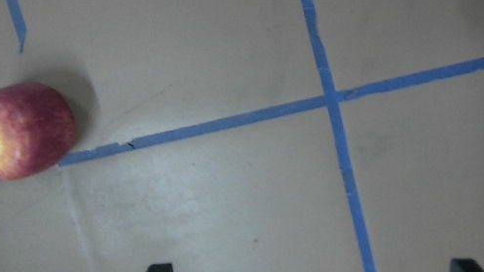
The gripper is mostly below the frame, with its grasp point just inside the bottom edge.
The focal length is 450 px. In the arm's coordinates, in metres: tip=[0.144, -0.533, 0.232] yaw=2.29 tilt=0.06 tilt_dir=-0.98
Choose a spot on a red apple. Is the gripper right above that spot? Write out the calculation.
Red apple: at (18, 128)
Where the gripper would land: (305, 147)
Gap right in the picture ≈ -0.210 m
Gap up in the picture ≈ 0.031 m
Picture right, in the arm's axes = (cos(yaw), sin(yaw)) = (cos(2.29), sin(2.29)) = (-0.659, 0.752)
Picture up, in the arm's axes = (-sin(yaw), cos(yaw)) = (-0.752, -0.659)
Move = gap right × picture right + gap up × picture up = -0.210 × (-0.659, 0.752) + 0.031 × (-0.752, -0.659) = (0.115, -0.178) m
Target = tip + move = (0.144, -0.533) + (0.115, -0.178) = (0.259, -0.711) m
Distance to move = √(0.115² + (-0.178)²) = 0.212 m
Lined up (within 0.02 m)? 0.212 ≥ 0.02, so no
